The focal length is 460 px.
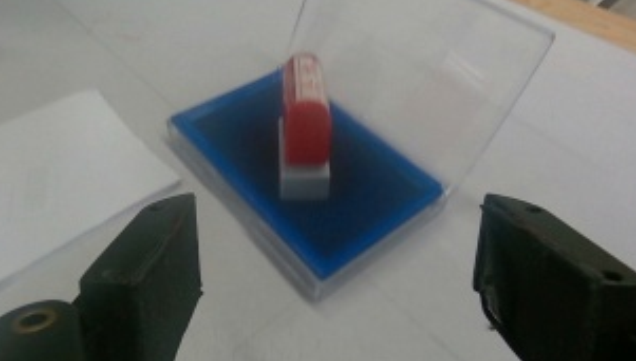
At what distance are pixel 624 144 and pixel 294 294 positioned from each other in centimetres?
22.6

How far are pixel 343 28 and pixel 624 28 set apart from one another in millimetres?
296

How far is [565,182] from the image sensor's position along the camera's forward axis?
10.34 inches

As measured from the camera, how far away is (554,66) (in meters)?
0.343

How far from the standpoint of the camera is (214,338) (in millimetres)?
187

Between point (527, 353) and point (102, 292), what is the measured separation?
0.076 m

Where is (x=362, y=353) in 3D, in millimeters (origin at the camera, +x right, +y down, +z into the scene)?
(18, 72, 188)

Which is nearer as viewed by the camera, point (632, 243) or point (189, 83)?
point (632, 243)

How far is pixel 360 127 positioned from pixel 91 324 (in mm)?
207

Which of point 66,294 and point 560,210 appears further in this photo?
point 560,210

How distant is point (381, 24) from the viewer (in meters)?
0.262

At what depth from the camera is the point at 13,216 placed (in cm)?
22.2

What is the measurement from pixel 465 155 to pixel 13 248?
0.227 metres

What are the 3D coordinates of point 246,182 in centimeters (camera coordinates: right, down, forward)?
(-3.6, 0.1, 22.7)

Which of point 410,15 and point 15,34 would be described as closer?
point 410,15

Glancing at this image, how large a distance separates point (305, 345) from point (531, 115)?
0.700 feet

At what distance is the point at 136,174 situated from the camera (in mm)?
246

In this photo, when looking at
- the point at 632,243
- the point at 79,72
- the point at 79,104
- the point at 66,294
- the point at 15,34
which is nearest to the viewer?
the point at 66,294

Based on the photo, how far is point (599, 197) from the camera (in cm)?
25.7

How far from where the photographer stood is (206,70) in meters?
0.317

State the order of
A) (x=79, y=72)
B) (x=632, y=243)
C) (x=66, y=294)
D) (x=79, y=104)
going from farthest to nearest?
1. (x=79, y=72)
2. (x=79, y=104)
3. (x=632, y=243)
4. (x=66, y=294)

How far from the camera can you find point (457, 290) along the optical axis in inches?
8.32

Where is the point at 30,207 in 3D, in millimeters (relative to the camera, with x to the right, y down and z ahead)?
(-147, 14, 226)
